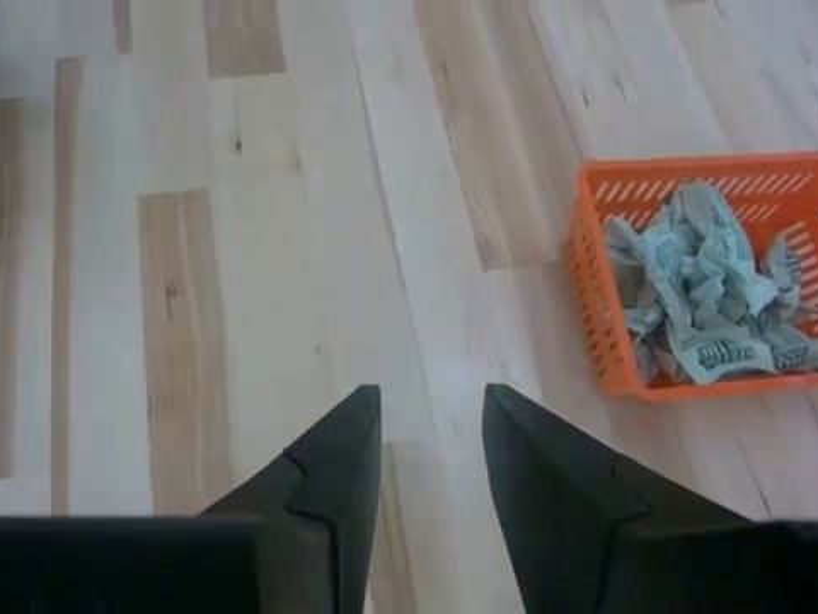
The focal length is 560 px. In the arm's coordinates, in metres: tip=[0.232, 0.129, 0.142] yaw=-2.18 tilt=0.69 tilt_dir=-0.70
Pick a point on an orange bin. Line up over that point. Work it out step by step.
Orange bin: at (805, 195)
Where the gripper would land: (378, 459)
Gap right in the picture ≈ 0.226 m
Gap up in the picture ≈ 0.134 m
Picture right, in the arm's axes = (cos(yaw), sin(yaw)) = (cos(-2.18), sin(-2.18)) = (-0.572, -0.820)
Picture up, in the arm's axes = (-sin(yaw), cos(yaw)) = (0.820, -0.572)
Move = gap right × picture right + gap up × picture up = 0.226 × (-0.572, -0.820) + 0.134 × (0.820, -0.572) = (-0.019, -0.262) m
Target = tip + move = (0.232, 0.129) + (-0.019, -0.262) = (0.213, -0.133) m
Distance to move = √((-0.019)² + (-0.262)²) = 0.263 m
Lined up before the move (within 0.02 m)? 0.263 ≥ 0.02, so no
